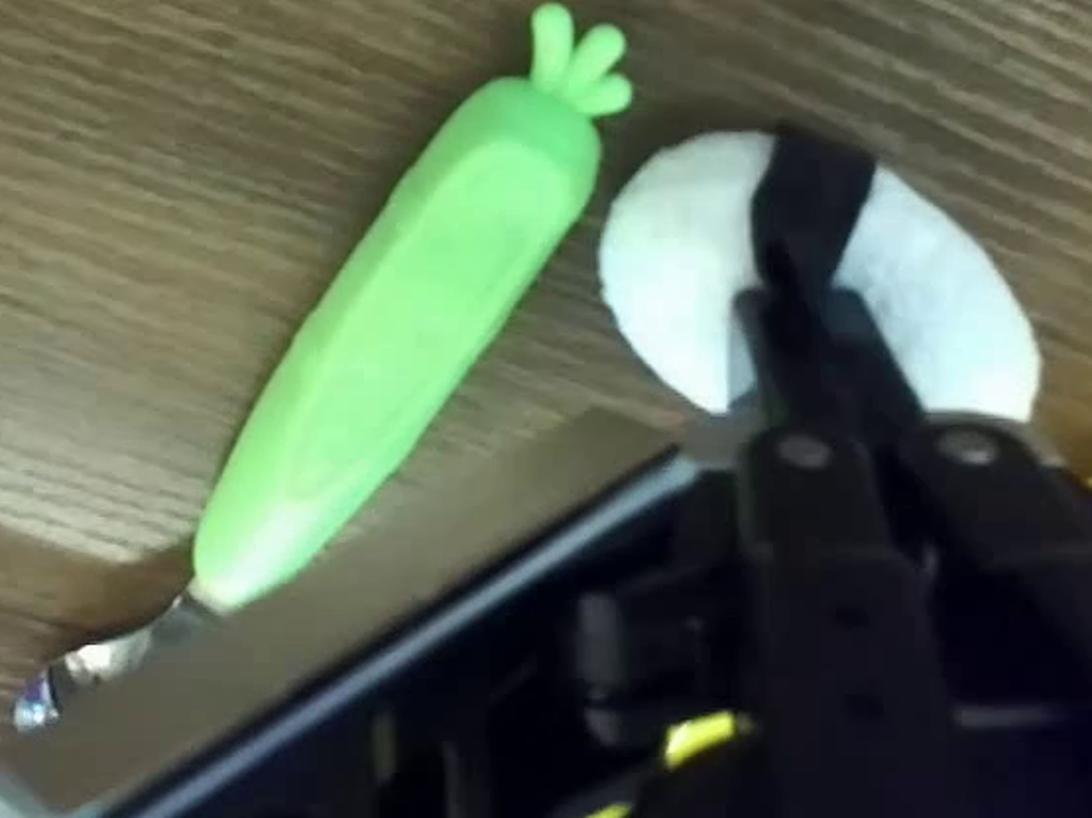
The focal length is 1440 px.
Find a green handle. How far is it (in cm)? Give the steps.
Pixel: (400, 333)
Endpoints: (211, 602), (608, 25)
Size in the image = sqrt((608 - 211)^2 + (602 - 25)^2) = 700 px
Real size: about 9.6 cm
Depth = focal length * real size / size in the image = 1440 * 9.6 / 700 = 19.7 cm
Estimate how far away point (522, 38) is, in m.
0.19
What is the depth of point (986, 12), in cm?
18.5
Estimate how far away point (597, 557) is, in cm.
11.1
